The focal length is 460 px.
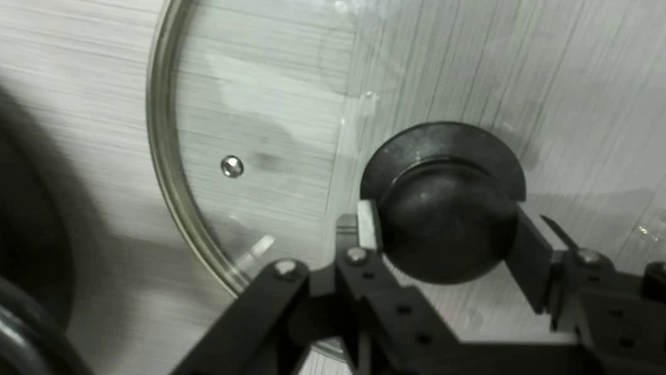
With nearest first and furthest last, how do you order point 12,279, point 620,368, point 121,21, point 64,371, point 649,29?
point 620,368
point 64,371
point 649,29
point 121,21
point 12,279

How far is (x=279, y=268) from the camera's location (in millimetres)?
117

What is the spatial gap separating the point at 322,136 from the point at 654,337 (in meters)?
0.15

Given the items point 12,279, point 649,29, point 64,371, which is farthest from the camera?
point 12,279

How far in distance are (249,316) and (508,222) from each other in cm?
9.5

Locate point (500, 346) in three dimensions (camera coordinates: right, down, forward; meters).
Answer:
(0.035, 0.033, 0.095)

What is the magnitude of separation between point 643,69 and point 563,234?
88 mm

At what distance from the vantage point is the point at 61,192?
25.4 cm

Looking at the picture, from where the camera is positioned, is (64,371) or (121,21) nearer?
(64,371)

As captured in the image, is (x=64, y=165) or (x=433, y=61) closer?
(x=433, y=61)

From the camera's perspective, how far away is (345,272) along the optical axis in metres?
0.12

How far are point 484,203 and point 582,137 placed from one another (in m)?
0.07

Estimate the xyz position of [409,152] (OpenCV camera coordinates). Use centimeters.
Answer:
(2.8, -1.3, 17.0)

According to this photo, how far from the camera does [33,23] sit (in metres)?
0.21

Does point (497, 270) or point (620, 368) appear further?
point (497, 270)

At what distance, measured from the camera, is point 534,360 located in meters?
0.09

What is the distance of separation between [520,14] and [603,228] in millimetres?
110

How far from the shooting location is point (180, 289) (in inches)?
10.93

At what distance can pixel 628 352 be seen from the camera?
0.274 feet

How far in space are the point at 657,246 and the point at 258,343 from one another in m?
0.21

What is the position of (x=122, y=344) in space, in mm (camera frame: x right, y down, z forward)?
(-137, 102, 313)

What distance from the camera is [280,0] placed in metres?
0.18

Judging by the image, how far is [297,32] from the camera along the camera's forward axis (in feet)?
0.62
